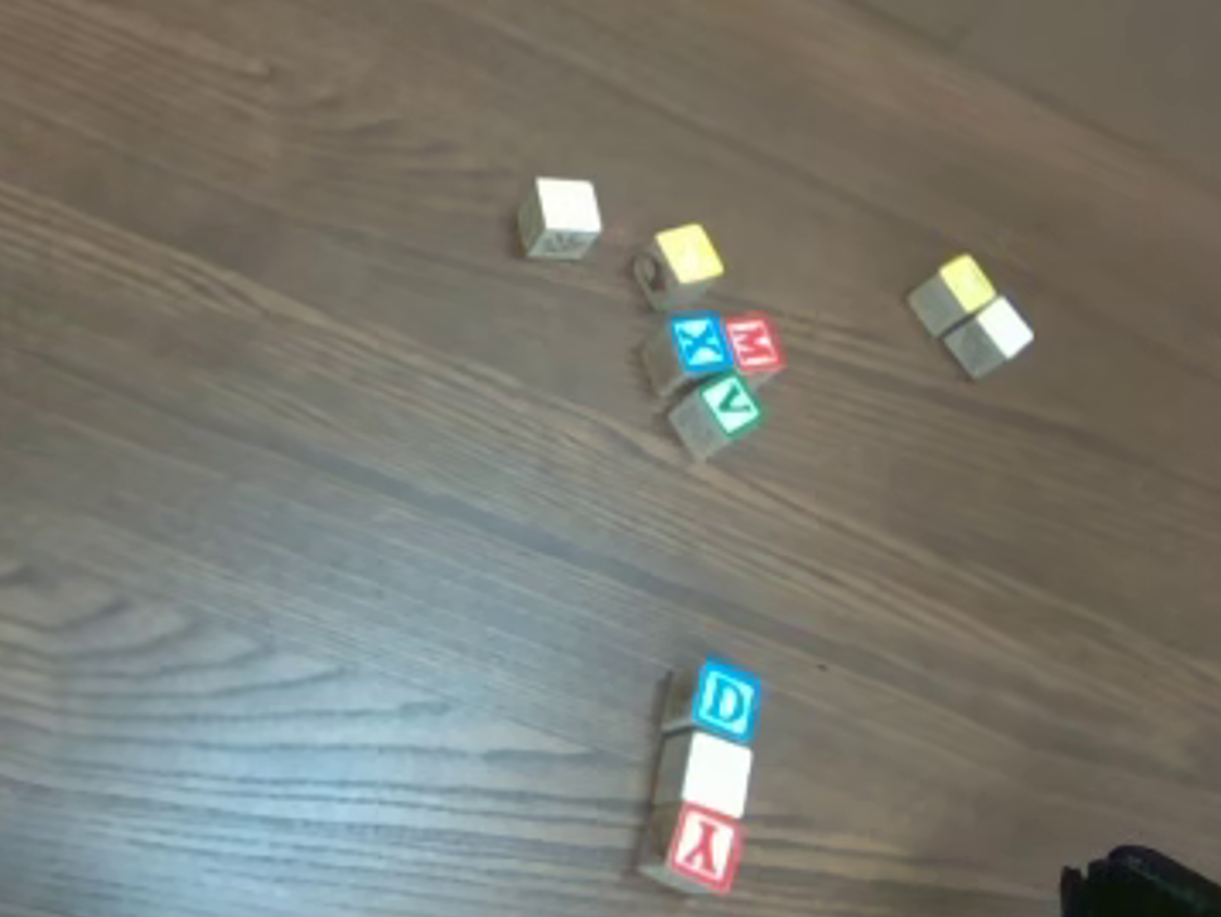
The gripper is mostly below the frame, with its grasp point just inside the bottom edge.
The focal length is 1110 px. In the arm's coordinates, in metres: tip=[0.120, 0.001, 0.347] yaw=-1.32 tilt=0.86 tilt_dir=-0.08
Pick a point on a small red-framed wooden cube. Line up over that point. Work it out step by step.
Small red-framed wooden cube: pixel (697, 840)
Going straight down, the gripper lands at: (143, 911)
Gap right in the image ≈ 0.218 m
Gap up in the image ≈ 0.031 m
Image right, in the arm's axes = (cos(yaw), sin(yaw)) = (cos(-1.32), sin(-1.32)) = (0.248, -0.969)
Image up, in the arm's axes = (-sin(yaw), cos(yaw)) = (0.969, 0.248)
Move = gap right * image right + gap up * image up = 0.218 * (0.248, -0.969) + 0.031 * (0.969, 0.248) = (0.084, -0.204) m
Target = tip + move = (0.120, 0.001) + (0.084, -0.204) = (0.204, -0.203) m
Distance to move = sqrt(0.084^2 + (-0.204)^2) = 0.221 m
Already lined up (within 0.02 m)? 0.221 >= 0.02, so no
